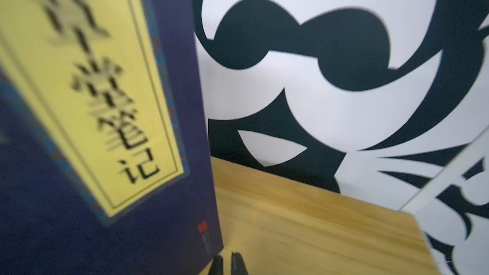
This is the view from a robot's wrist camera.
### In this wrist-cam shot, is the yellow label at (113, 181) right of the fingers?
no

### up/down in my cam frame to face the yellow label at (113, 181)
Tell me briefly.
Needs to go up.

